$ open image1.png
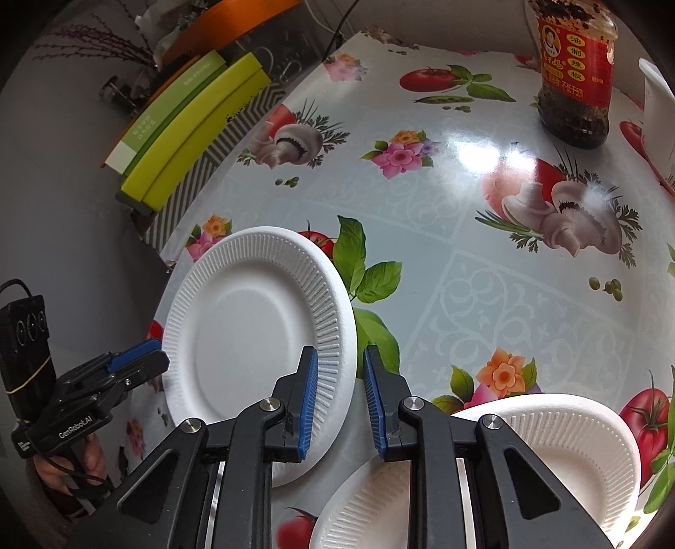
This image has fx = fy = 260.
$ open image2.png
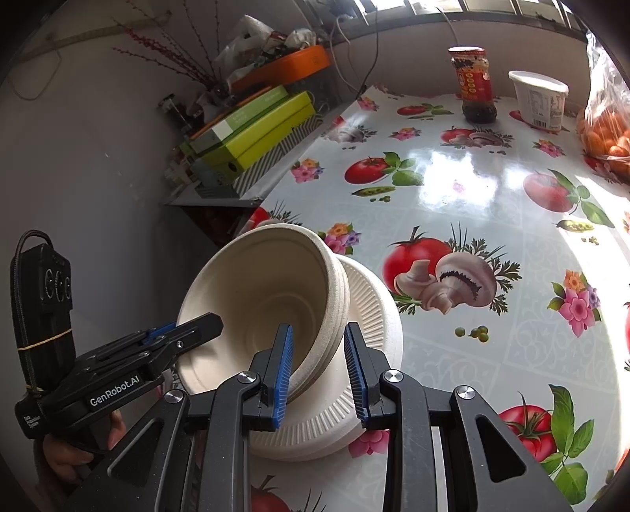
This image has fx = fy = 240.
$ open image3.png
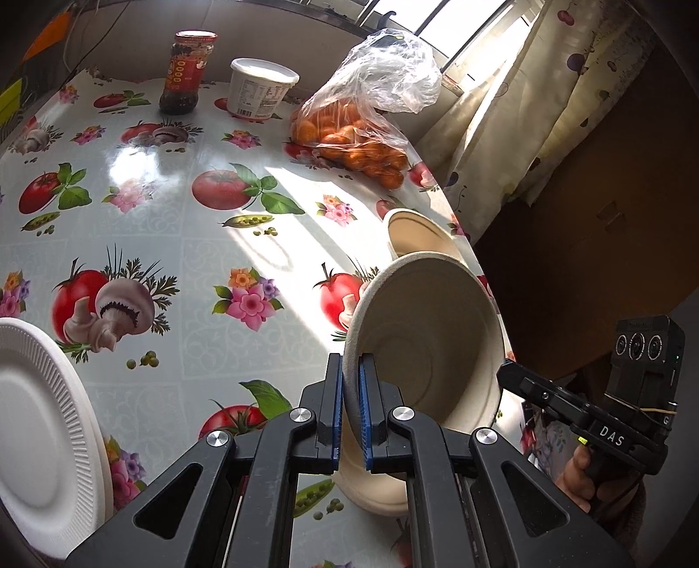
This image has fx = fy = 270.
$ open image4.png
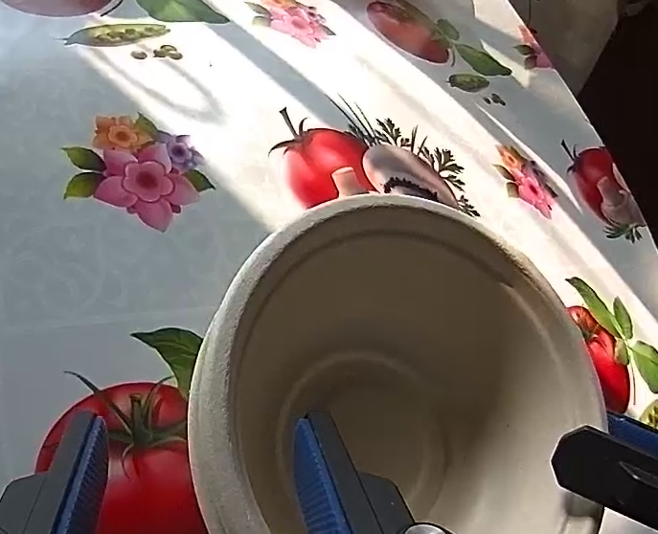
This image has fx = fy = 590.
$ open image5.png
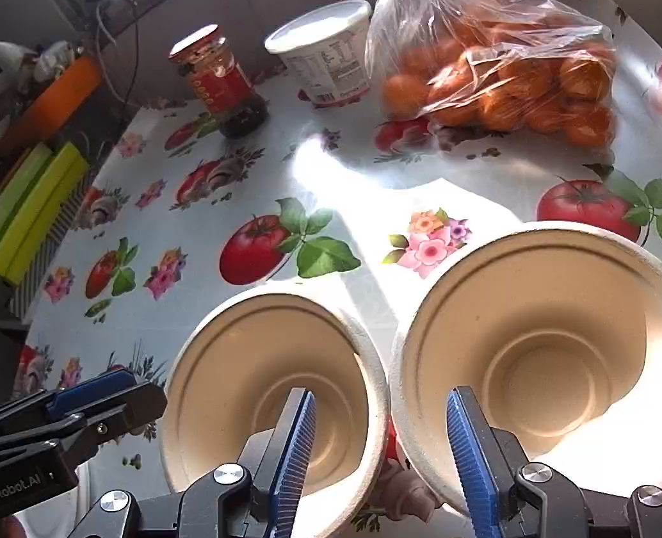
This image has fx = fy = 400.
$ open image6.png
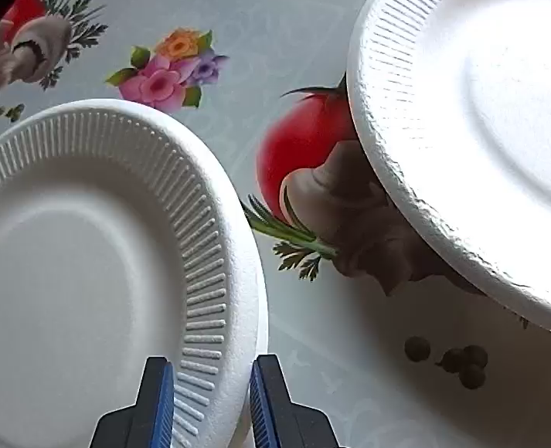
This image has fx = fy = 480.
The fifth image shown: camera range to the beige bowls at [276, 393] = 8.7 in
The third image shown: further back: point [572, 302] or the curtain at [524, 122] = point [572, 302]
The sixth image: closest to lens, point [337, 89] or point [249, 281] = point [249, 281]
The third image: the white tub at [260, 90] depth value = 12.0 in
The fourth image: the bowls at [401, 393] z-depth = 7.5 in
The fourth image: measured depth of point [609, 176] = 16.3 in
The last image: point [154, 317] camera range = 5.5 in
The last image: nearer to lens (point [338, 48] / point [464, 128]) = point [464, 128]
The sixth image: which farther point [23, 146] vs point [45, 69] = point [45, 69]
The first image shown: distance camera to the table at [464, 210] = 5.3 in
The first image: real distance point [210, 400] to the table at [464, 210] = 8.4 in
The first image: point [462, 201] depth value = 5.4 in
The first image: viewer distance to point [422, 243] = 5.5 in
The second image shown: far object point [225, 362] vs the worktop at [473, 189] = the worktop at [473, 189]
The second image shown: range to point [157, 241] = 35.3 in
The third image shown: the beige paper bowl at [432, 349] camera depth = 7.1 in
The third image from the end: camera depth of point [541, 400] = 7.1 in
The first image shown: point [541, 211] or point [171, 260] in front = point [541, 211]
